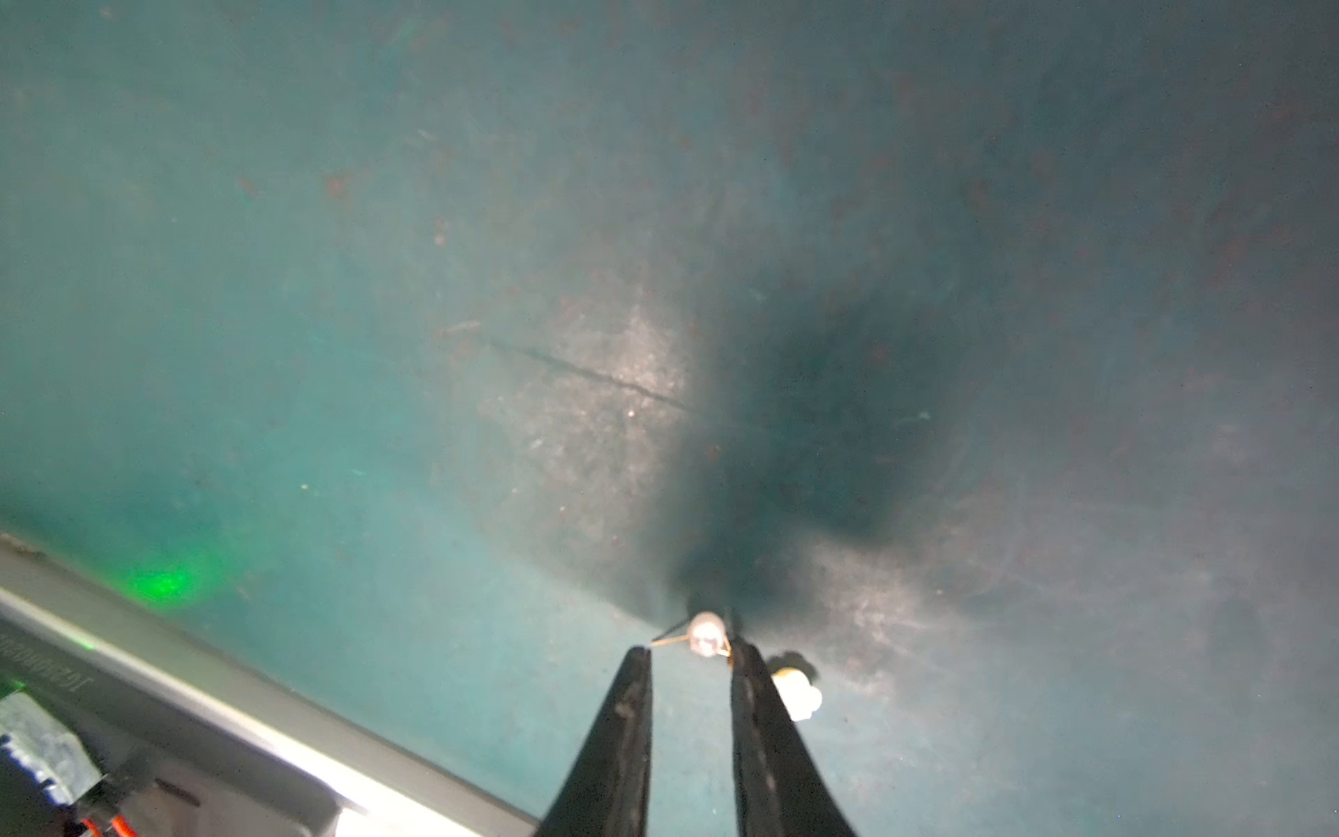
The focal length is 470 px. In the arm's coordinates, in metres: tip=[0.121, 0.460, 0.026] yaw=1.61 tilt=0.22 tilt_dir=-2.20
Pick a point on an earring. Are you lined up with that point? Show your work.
Earring: at (706, 635)
Going straight down, the gripper lands at: (685, 649)
Gap right in the image ≈ 0.004 m
Gap up in the image ≈ 0.004 m
Image right, in the arm's axes = (cos(yaw), sin(yaw)) = (cos(1.61), sin(1.61)) = (-0.039, 0.999)
Image up, in the arm's axes = (-sin(yaw), cos(yaw)) = (-0.999, -0.039)
Move = gap right × image right + gap up × image up = 0.004 × (-0.039, 0.999) + 0.004 × (-0.999, -0.039) = (-0.004, 0.004) m
Goal = tip + move = (0.121, 0.460) + (-0.004, 0.004) = (0.117, 0.464) m
Length of the move = √((-0.004)² + 0.004²) = 0.006 m
Lined up (within 0.02 m)? 0.006 < 0.02, so yes
